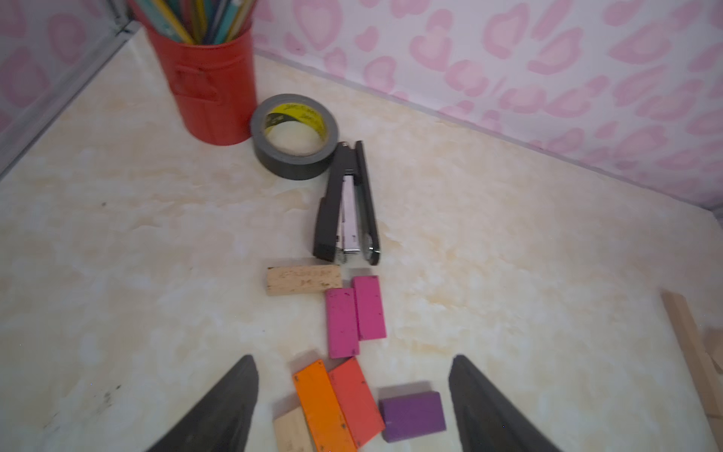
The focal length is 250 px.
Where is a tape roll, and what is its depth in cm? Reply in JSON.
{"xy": [284, 107], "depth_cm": 33.0}
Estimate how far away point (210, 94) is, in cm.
25.3
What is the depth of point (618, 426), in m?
0.290
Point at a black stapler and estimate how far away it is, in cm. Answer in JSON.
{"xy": [345, 234], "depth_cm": 27.8}
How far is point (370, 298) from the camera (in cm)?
26.4
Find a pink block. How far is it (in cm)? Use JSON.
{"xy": [367, 294], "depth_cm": 26.5}
